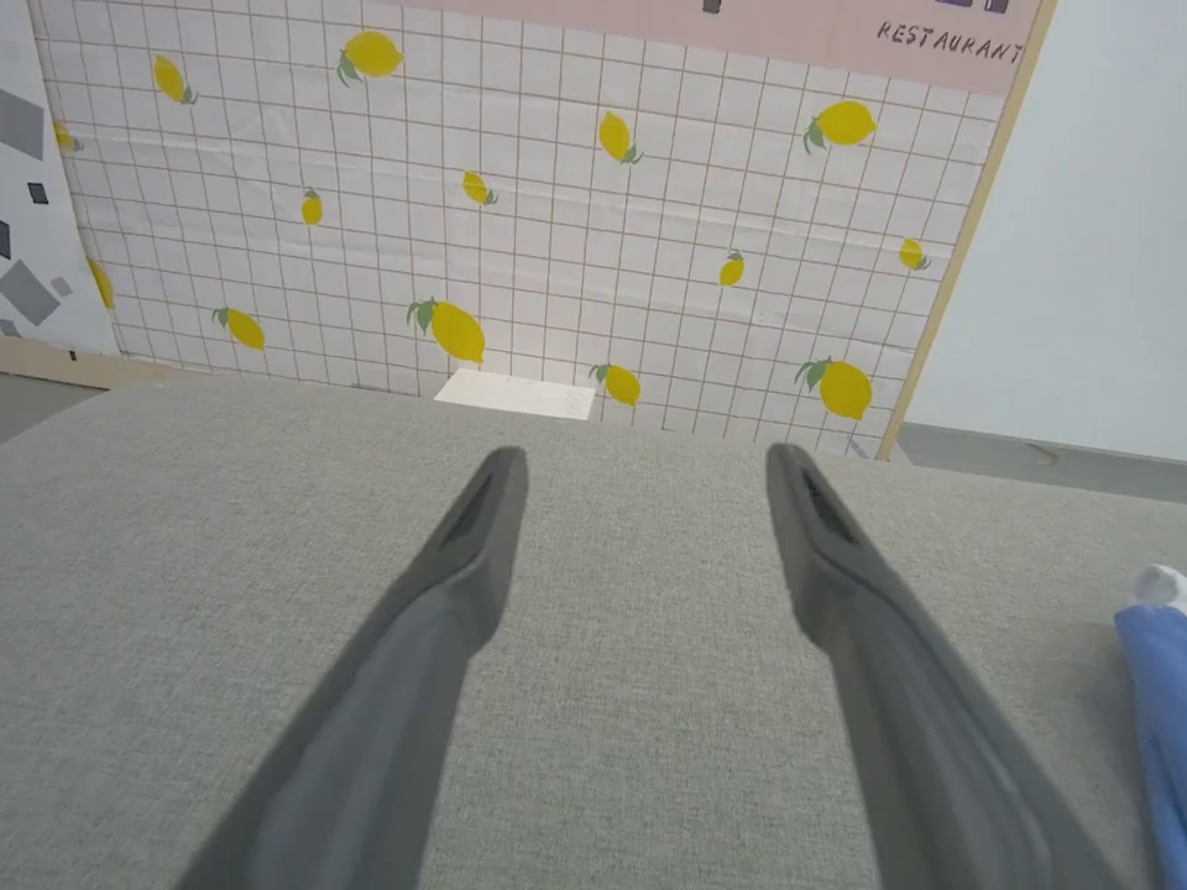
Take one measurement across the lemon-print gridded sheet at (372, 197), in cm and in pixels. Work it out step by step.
True size ≈ 126.7 cm
Opposite edges: (64, 156), (943, 273)
Size in the image = sqrt((943 - 64)^2 + (273 - 156)^2) = 887 px
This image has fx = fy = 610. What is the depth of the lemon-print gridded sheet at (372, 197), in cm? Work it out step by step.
Depth = focal length * true size / size in the image = 610 * 126.7 / 887 = 87.1 cm
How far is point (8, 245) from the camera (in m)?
0.932
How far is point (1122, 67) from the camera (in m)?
0.852
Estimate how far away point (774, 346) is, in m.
0.903
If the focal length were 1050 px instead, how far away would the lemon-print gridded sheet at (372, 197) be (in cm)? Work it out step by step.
Depth = focal length * true size / size in the image = 1050 * 126.7 / 887 = 150.0 cm
